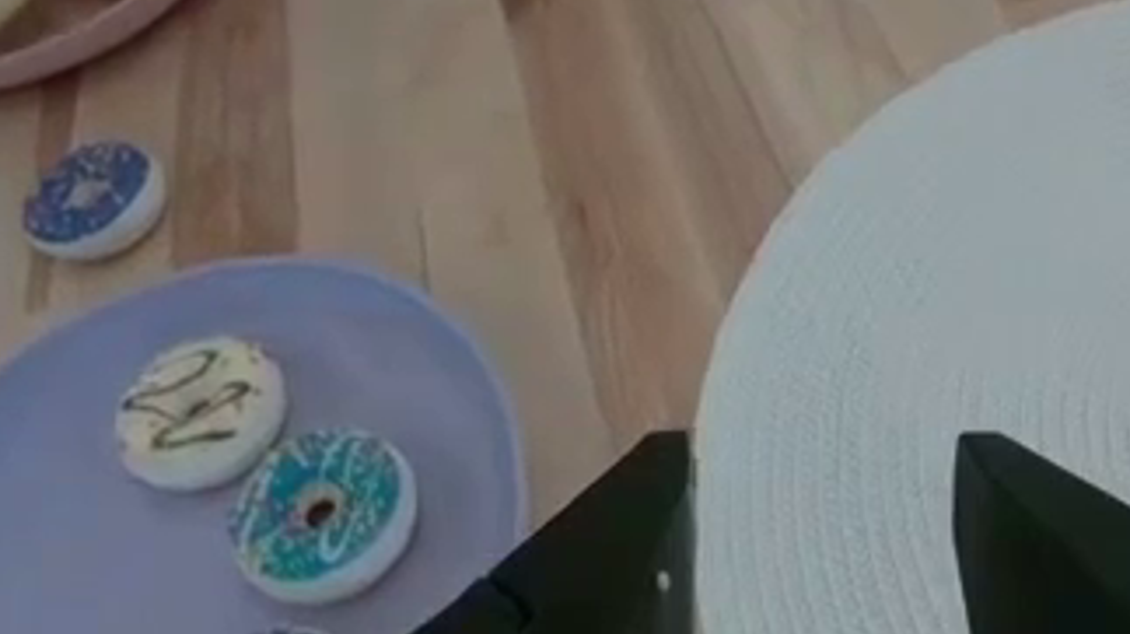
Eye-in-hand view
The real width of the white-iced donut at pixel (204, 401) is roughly 5 centimeters.
